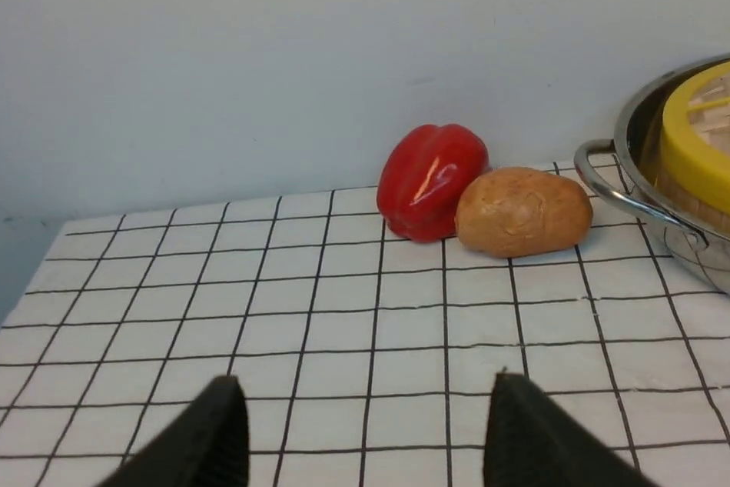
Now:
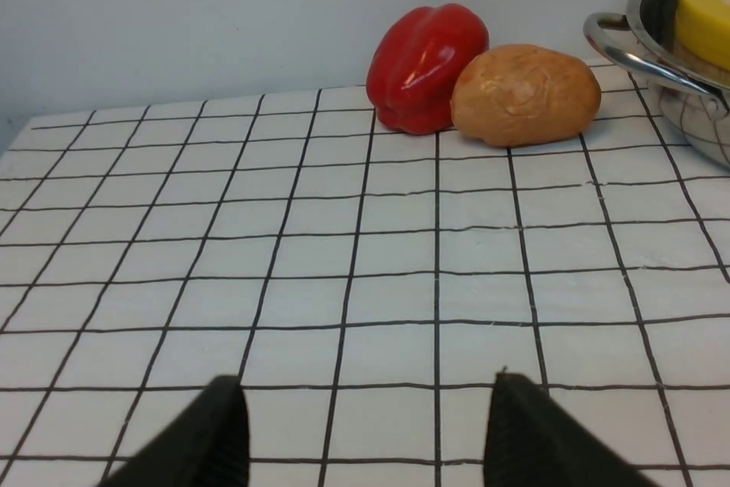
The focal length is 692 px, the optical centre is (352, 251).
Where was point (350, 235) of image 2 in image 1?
[366, 351]
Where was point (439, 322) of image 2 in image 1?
[450, 447]
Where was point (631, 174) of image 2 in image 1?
[623, 288]
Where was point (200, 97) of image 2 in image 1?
[222, 198]
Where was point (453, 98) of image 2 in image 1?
[457, 215]
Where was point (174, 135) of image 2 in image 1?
[199, 242]
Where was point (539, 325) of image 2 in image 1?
hidden
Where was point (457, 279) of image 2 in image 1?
[465, 401]
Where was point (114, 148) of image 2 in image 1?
[145, 257]
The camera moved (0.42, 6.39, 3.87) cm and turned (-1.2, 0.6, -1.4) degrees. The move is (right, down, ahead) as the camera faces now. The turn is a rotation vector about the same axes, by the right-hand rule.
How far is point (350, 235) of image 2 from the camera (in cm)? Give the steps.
Same point in image 1: (366, 351)
Lens distortion: small
With the camera's turn undone = (366, 351) rotated by (1.2, -0.6, 1.4) degrees = (356, 336)
Shift in y = 336 - 235 = 101 px
Pixels from centre = 336 - 251 = 85 px
Depth = (focal length · move down - pixels from centre · move ahead) / shift = (692 · 6.39 - 85 · 3.87) / 101 = (4421.88 - 328.95) / 101 = 4092.93 / 101 = 40.5 cm
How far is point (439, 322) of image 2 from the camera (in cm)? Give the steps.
Same point in image 1: (450, 447)
Lens distortion: small
With the camera's turn undone = (450, 447) rotated by (1.2, -0.6, 1.4) degrees = (437, 433)
Shift in y = 433 - 322 = 111 px
Pixels from centre = 433 - 251 = 182 px
Depth = (focal length · move down - pixels from centre · move ahead) / shift = (692 · 6.39 - 182 · 3.87) / 111 = (4421.88 - 704.34) / 111 = 3717.54 / 111 = 33.5 cm
